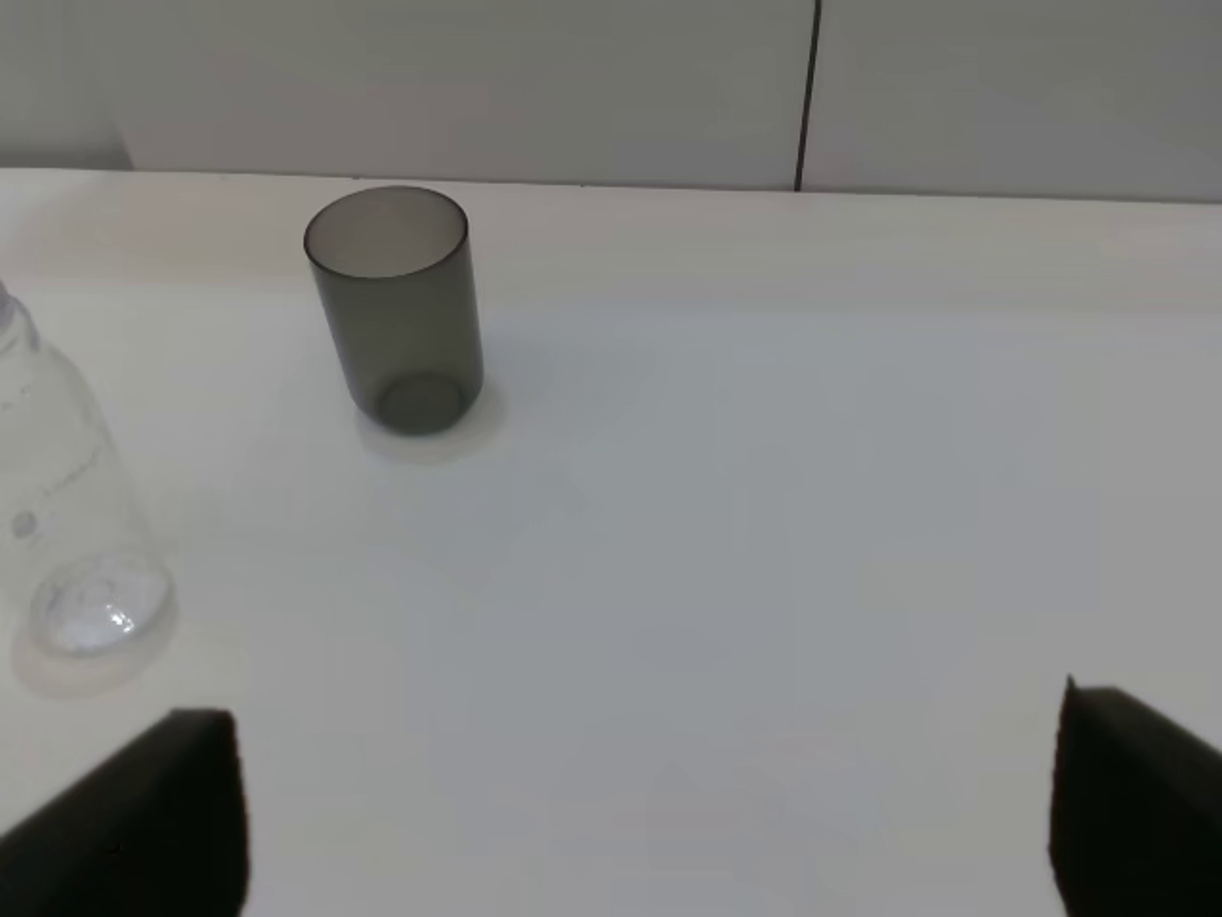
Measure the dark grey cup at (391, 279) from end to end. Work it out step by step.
Real span ≈ 10.6 cm
Edge pixels: (382, 187), (407, 433)
Span in pixels = √((407 - 382)² + (433 - 187)²) = 247 px
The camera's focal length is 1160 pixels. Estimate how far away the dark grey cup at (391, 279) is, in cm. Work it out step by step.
Depth = focal length × real span / span in pixels = 1160 × 10.6 / 247 = 49.8 cm
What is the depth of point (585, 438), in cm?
51.8
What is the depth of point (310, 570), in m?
0.466
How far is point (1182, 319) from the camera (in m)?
0.576
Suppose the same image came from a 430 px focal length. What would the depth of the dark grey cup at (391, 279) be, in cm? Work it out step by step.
Depth = focal length × real span / span in pixels = 430 × 10.6 / 247 = 18.5 cm
